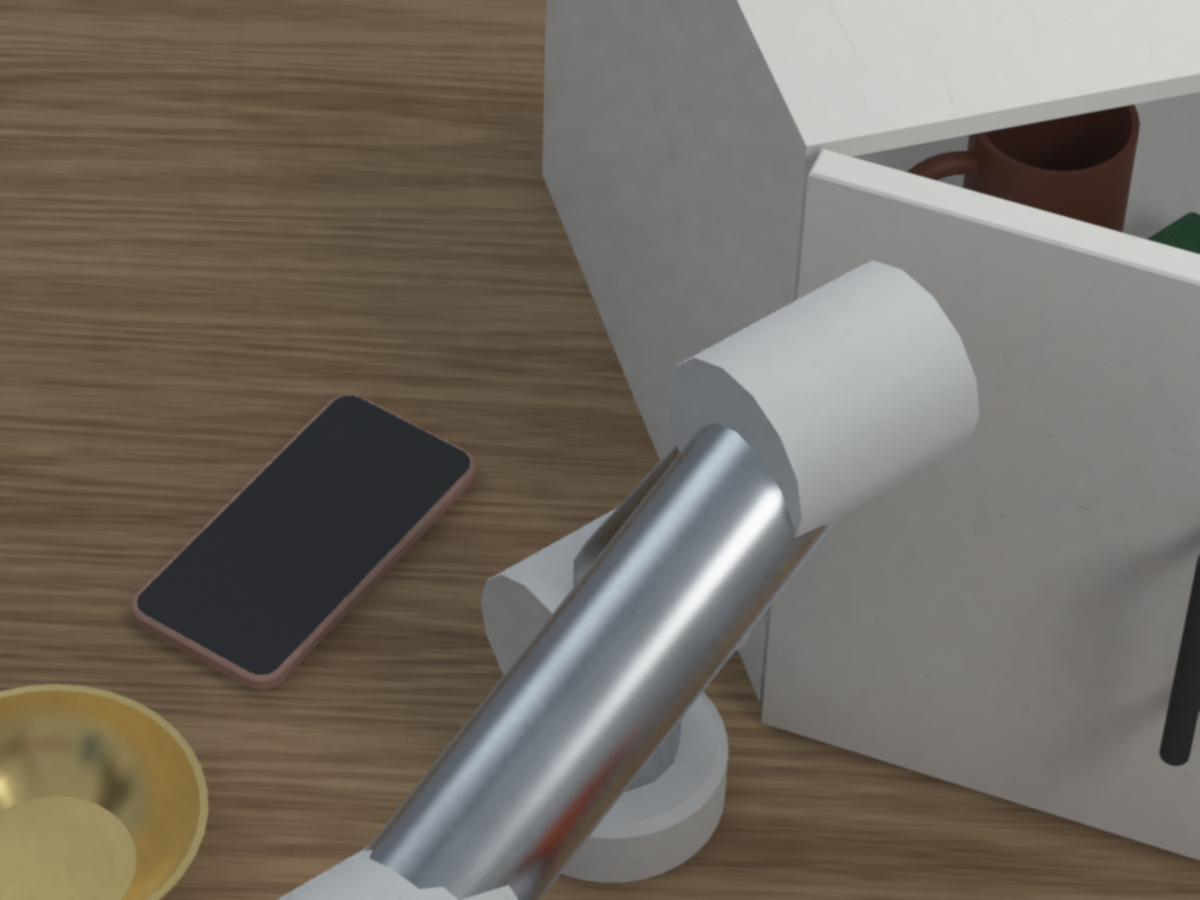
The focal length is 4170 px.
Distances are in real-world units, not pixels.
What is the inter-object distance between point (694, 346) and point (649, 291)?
62 millimetres

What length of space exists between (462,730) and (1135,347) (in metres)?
0.275

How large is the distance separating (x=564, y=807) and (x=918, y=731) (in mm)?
335

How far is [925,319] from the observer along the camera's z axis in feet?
4.268

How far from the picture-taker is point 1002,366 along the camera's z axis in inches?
56.15

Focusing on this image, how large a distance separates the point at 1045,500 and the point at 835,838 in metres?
0.184

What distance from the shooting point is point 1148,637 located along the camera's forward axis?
4.902ft

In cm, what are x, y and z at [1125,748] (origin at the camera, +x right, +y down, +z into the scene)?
(19.4, 11.0, 154.1)

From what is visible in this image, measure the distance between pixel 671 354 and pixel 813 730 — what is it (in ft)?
0.535

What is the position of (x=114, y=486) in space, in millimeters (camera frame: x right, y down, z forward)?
(-197, 15, 1689)

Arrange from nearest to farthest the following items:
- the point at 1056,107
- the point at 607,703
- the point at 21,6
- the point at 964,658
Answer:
1. the point at 607,703
2. the point at 1056,107
3. the point at 964,658
4. the point at 21,6

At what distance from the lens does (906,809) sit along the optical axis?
158.7 centimetres

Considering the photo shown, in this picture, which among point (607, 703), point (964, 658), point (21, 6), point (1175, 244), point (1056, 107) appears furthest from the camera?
point (21, 6)

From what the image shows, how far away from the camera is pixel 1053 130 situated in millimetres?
1757

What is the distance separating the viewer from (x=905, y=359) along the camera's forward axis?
1294 millimetres

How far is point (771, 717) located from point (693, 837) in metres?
0.072

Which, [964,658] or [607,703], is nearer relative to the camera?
[607,703]

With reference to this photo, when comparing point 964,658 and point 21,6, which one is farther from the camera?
point 21,6

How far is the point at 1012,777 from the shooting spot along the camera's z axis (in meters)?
1.577

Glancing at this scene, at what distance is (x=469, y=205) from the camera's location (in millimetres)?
1806

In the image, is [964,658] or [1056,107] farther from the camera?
[964,658]

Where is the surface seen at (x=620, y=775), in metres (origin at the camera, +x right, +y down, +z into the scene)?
(0.006, 0.100, 1.281)

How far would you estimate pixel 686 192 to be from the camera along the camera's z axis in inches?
62.10
